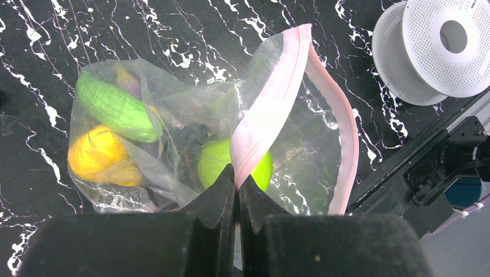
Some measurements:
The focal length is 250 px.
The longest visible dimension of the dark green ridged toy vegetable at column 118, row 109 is twelve centimetres.
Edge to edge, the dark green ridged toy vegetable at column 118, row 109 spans four centimetres.
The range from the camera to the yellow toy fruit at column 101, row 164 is twenty-eight centimetres.
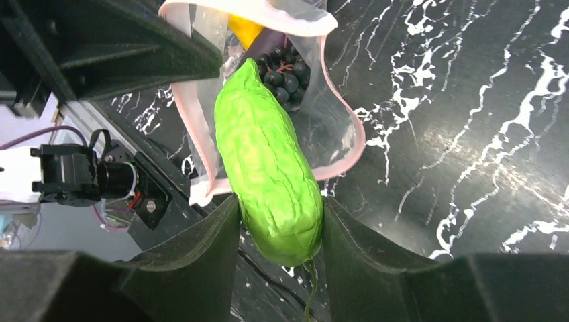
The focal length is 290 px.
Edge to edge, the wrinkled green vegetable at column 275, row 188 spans four centimetres.
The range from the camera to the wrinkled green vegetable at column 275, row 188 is thirteen centimetres.
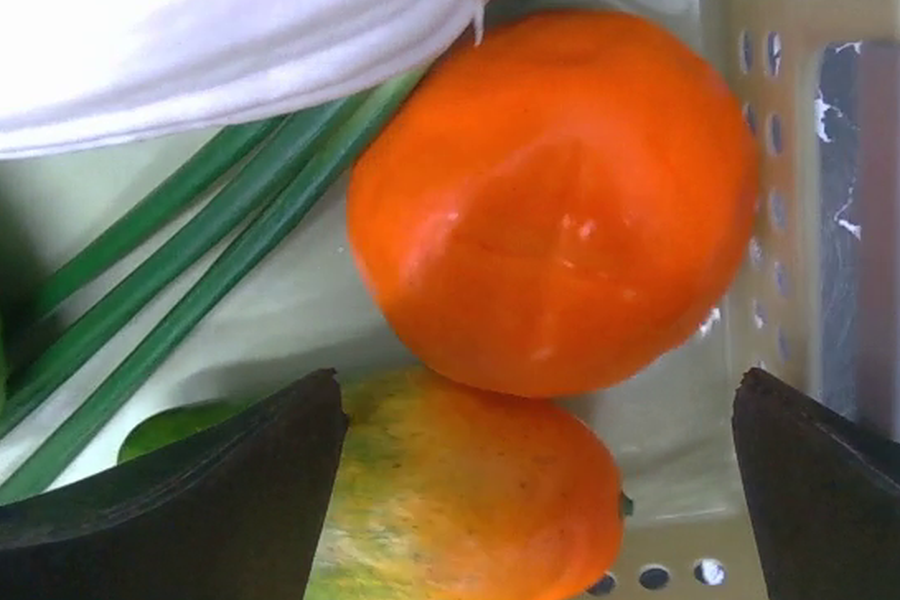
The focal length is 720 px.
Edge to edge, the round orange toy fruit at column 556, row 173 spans seven centimetres.
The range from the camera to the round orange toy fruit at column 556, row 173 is thirteen centimetres.
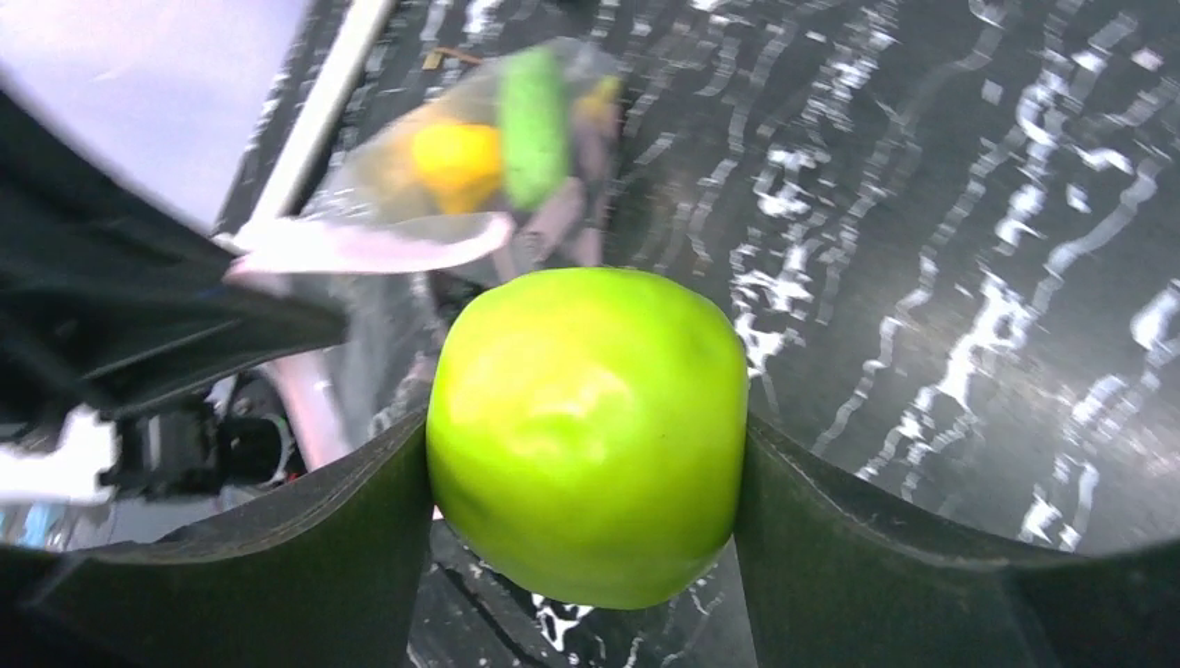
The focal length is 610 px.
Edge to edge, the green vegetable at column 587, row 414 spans six centimetres.
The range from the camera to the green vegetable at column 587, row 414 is eleven centimetres.
